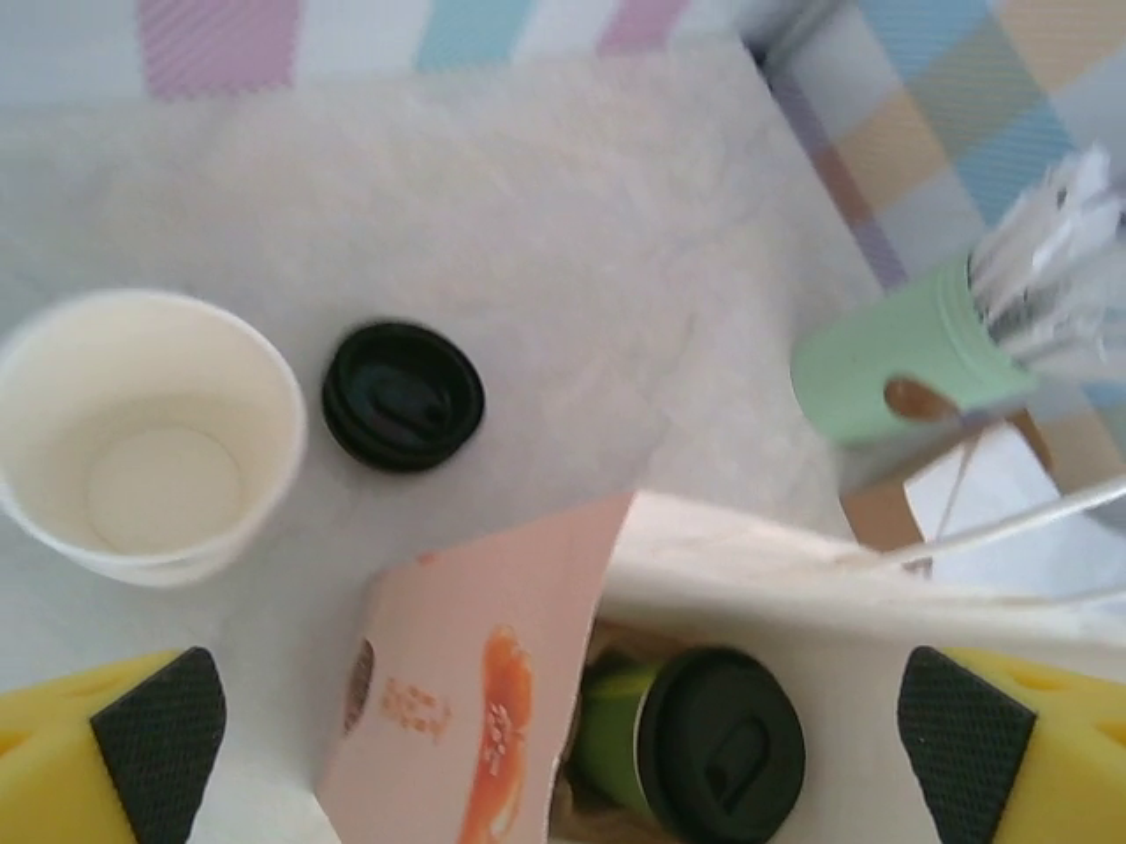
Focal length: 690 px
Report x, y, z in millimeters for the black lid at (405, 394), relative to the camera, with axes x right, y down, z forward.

(-84, -17, 396)

